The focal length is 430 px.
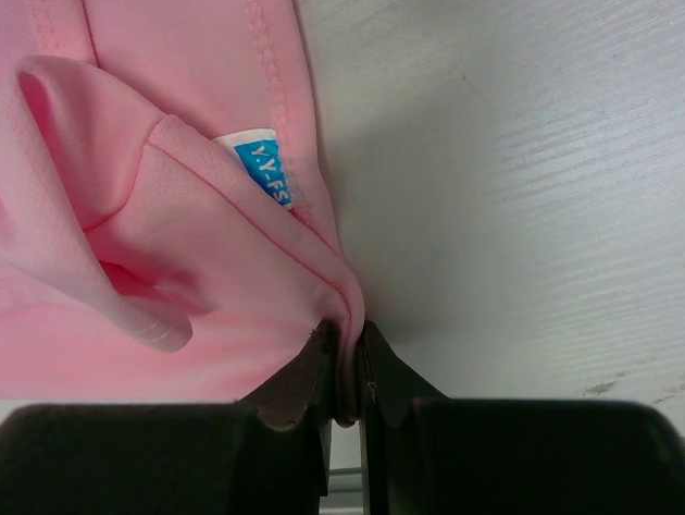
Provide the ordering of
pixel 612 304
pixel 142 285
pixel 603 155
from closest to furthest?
pixel 603 155, pixel 612 304, pixel 142 285

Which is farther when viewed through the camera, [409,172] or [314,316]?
[314,316]

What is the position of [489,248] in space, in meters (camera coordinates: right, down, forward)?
(0.041, -0.002, 0.118)

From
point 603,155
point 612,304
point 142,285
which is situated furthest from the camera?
point 142,285

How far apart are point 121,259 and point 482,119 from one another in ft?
0.38

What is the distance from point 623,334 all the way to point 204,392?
16.0cm

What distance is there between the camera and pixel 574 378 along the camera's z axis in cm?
13.7

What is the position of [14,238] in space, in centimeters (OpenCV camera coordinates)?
(-10.0, -0.6, 13.0)

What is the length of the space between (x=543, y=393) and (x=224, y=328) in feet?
0.38

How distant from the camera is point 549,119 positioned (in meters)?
0.10

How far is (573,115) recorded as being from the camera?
9.5 cm

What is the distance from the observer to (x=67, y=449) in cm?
3.2

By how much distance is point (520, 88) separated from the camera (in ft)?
0.31

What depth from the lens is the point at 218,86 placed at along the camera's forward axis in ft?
0.36

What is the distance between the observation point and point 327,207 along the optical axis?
121 mm

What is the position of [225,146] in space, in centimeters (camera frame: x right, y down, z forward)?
(-3.2, -3.0, 11.7)

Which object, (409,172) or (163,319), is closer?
(409,172)

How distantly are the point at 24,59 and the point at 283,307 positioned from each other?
95 mm

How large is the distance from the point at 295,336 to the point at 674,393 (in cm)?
12.4

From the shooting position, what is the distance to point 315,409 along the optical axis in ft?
0.27

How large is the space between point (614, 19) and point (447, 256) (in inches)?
2.59

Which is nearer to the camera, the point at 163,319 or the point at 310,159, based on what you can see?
the point at 310,159

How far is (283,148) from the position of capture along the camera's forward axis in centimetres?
11.3
